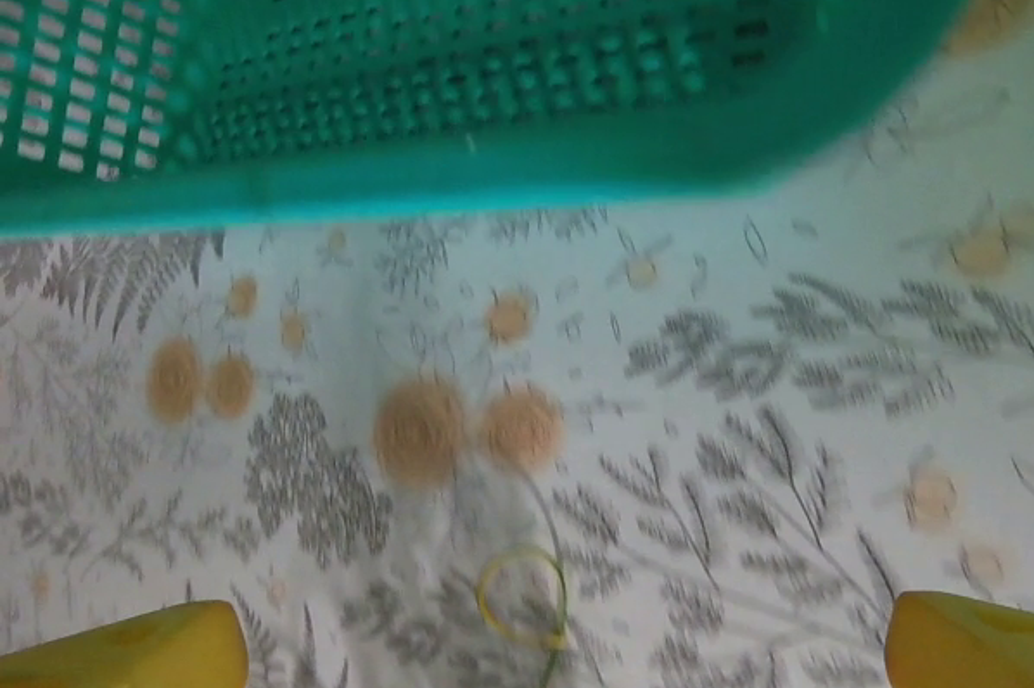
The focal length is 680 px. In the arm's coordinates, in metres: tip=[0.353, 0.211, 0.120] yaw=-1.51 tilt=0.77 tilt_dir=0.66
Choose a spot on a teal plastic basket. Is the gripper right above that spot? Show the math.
Teal plastic basket: pixel (178, 90)
Where the gripper would land: (746, 561)
Offset right in the image: about -0.250 m
Offset up in the image: about 0.211 m
Image right, in the arm's axes = (cos(yaw), sin(yaw)) = (cos(-1.51), sin(-1.51)) = (0.061, -0.998)
Image up, in the arm's axes = (-sin(yaw), cos(yaw)) = (0.998, 0.061)
Move = offset right * image right + offset up * image up = -0.250 * (0.061, -0.998) + 0.211 * (0.998, 0.061) = (0.195, 0.262) m
Target = tip + move = (0.353, 0.211) + (0.195, 0.262) = (0.548, 0.473) m
Length of the move = sqrt(0.195^2 + 0.262^2) = 0.327 m
Lined up (within 0.02 m)? 0.327 >= 0.02, so no
